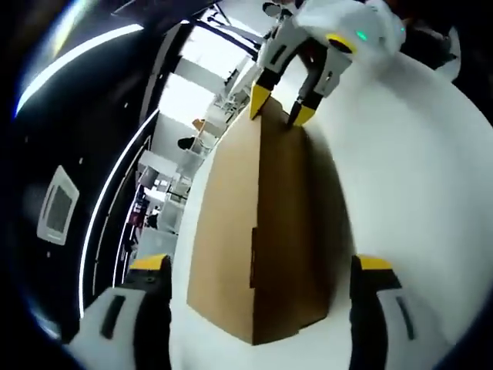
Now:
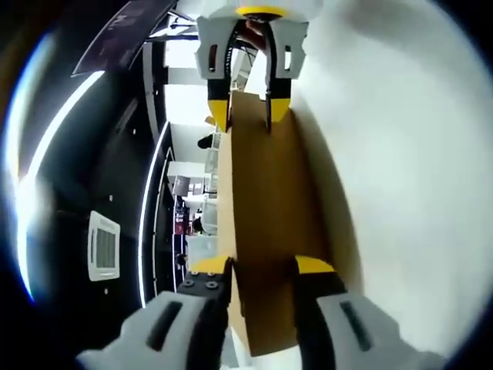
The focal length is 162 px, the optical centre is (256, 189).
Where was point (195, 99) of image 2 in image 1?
[192, 98]
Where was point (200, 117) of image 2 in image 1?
[189, 117]
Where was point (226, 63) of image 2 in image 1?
[285, 63]
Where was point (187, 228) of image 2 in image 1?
[141, 221]
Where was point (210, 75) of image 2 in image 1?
[269, 66]
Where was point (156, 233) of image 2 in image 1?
[110, 216]
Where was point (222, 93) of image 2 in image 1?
[270, 84]
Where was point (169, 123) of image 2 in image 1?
[159, 112]
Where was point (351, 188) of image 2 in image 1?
[352, 195]
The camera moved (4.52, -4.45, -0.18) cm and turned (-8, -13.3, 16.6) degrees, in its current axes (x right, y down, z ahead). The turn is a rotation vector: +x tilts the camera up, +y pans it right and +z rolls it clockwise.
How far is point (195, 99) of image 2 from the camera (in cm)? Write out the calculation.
Match in image 1: (192, 98)
Lens distortion: too large to triangulate
Depth by eye ≈ 419.7 cm
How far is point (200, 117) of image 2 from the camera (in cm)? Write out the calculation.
Match in image 1: (189, 117)
Lens distortion: too large to triangulate
Depth by eye ≈ 480.7 cm
